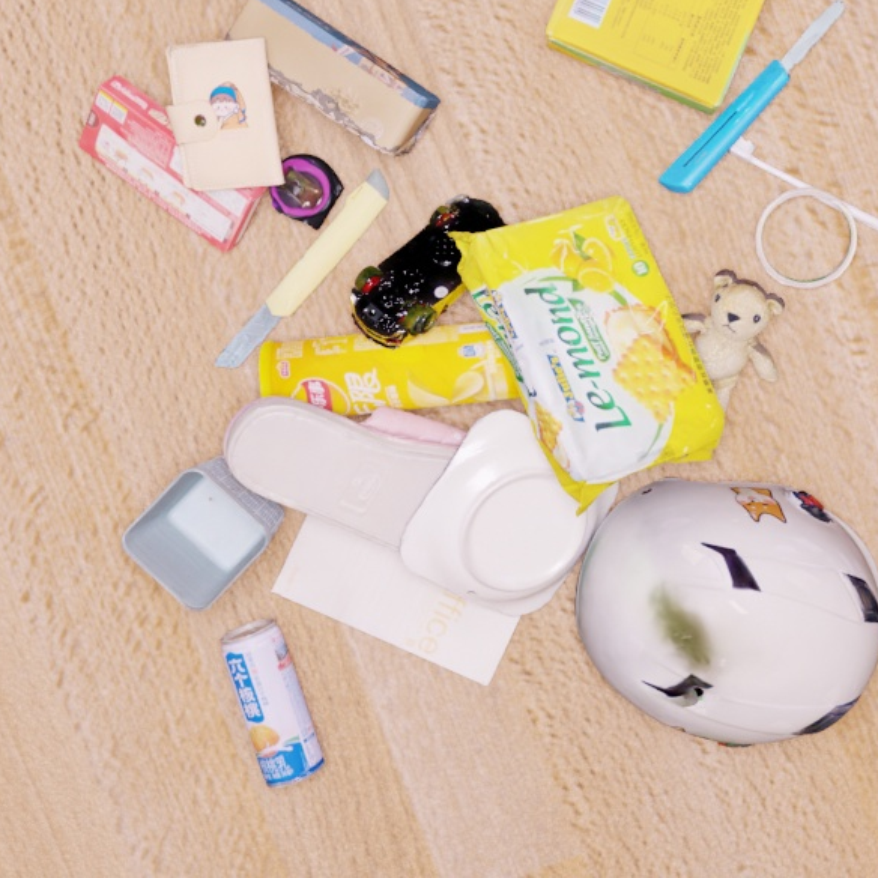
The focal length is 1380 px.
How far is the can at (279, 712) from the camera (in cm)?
118.1
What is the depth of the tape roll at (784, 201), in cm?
117.7
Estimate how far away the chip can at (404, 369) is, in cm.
115.4
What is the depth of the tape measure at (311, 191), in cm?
115.4
